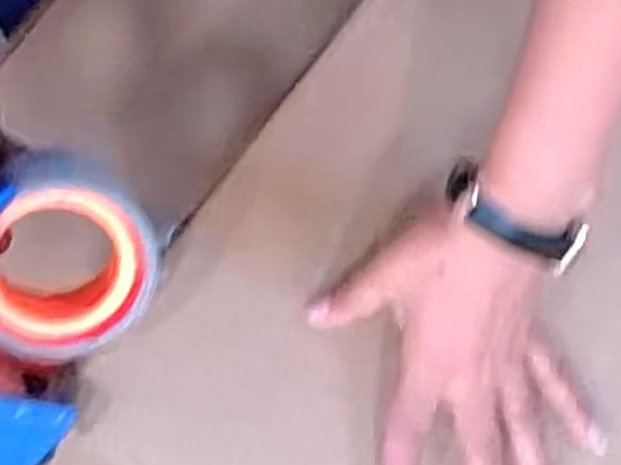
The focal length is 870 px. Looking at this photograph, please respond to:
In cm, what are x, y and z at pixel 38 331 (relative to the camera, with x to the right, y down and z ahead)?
(-12.4, 4.5, 39.3)

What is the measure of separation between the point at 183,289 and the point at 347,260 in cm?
8.3

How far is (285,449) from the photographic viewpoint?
16.27 inches

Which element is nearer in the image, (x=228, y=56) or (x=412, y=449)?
(x=412, y=449)

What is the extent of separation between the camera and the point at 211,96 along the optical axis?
26.11 inches

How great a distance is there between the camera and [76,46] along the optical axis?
0.652 m

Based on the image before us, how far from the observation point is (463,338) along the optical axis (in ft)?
1.267

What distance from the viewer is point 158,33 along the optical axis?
0.670m

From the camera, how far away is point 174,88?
661 millimetres

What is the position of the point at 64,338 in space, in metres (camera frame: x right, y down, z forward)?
(-0.113, 0.049, 0.398)

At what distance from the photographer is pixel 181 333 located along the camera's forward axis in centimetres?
42.8

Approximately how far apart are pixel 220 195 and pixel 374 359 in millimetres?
115

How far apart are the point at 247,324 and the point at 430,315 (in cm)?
9.8

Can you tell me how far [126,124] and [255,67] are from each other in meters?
0.110

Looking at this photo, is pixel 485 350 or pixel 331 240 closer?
pixel 485 350

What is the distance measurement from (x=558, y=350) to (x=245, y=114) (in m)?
0.332

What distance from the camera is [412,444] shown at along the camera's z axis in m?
0.395

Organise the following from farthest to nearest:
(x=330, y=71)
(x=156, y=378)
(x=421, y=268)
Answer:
(x=330, y=71)
(x=156, y=378)
(x=421, y=268)

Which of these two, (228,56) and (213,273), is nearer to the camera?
(213,273)

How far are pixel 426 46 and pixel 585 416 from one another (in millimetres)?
197

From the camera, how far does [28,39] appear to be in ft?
2.098

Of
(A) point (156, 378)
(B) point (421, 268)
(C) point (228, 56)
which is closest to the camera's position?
(B) point (421, 268)

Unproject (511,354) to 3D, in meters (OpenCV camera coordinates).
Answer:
(0.090, 0.055, 0.399)
